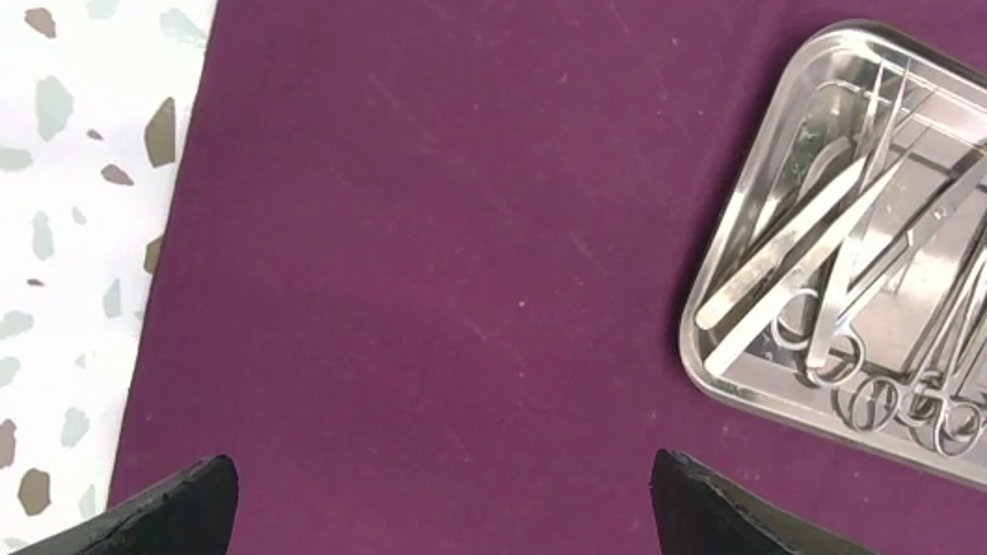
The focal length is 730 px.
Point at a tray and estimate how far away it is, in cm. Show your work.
Location: (827, 84)
Endpoints: (861, 448), (985, 79)
Span in the image = sqrt((985 - 861)^2 + (448 - 79)^2) = 389 px
Actual span: about 17.0 cm
Depth = focal length * actual span / span in the image = 730 * 17.0 / 389 = 31.9 cm
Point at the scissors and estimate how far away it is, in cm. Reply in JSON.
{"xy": [943, 205], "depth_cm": 31.9}
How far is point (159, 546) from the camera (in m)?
0.110
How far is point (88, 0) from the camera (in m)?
0.253
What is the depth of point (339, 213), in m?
0.283
